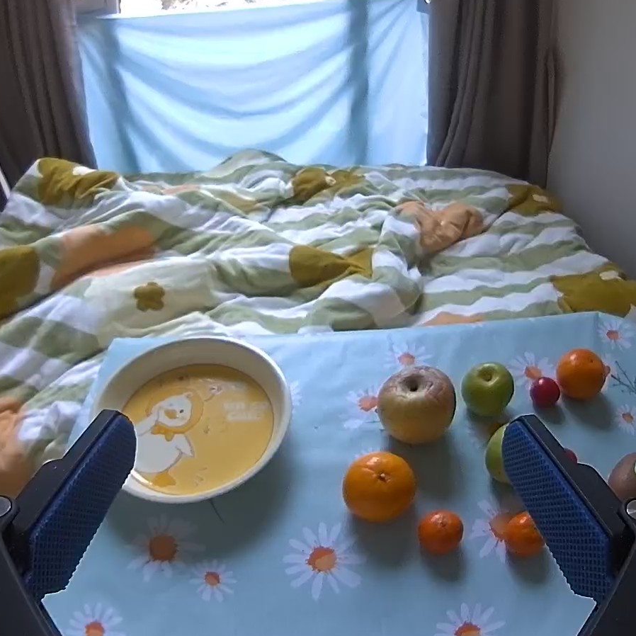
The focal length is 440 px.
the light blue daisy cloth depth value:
10.7 in
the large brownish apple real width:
2.7 in
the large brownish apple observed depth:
14.0 in
